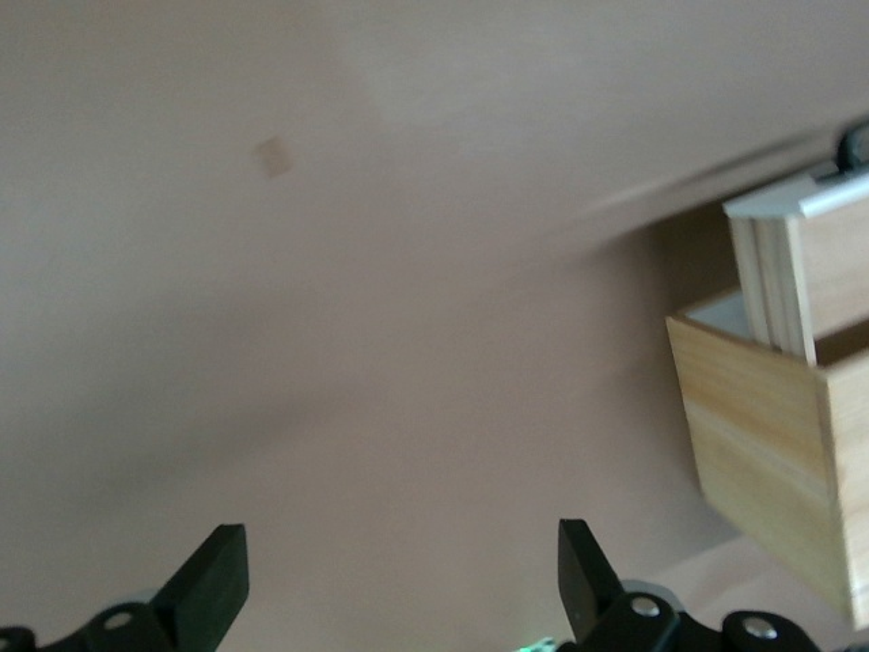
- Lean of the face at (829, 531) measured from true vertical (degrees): 1°
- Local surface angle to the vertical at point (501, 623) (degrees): 90°
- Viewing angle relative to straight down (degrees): 18°
